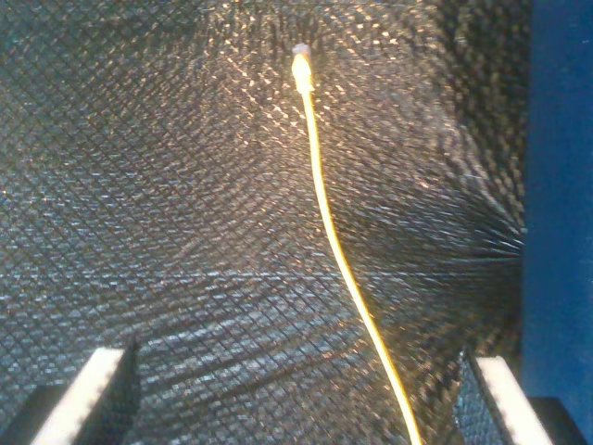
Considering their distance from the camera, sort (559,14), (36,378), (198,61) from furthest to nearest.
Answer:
(559,14)
(198,61)
(36,378)

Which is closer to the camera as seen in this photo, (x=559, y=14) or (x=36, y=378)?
(x=36, y=378)

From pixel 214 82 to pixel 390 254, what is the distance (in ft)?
0.608

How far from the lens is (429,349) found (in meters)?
0.407

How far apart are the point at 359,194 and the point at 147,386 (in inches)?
8.05

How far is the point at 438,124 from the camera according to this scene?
0.431 meters

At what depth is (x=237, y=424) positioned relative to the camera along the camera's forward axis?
394 mm

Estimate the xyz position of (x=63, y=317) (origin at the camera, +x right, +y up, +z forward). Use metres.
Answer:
(-0.171, -0.069, 0.405)

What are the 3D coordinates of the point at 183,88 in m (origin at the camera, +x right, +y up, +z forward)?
(-0.090, 0.100, 0.429)

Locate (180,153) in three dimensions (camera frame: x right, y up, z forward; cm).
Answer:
(-9.2, 5.0, 42.5)

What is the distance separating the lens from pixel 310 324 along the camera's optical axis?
0.408 meters

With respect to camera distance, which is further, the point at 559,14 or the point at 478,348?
the point at 559,14

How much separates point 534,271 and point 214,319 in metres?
0.244

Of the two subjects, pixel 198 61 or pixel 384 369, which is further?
pixel 198 61

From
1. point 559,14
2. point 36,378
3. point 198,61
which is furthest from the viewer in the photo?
point 559,14

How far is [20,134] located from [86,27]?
9.5 centimetres

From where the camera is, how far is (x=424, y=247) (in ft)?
1.381

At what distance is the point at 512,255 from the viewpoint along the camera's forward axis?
0.425 meters

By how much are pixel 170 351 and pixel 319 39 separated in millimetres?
257

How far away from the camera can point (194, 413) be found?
394mm

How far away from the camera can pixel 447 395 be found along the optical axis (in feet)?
1.311

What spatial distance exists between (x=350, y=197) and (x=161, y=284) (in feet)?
0.501

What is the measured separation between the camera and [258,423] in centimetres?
39.5
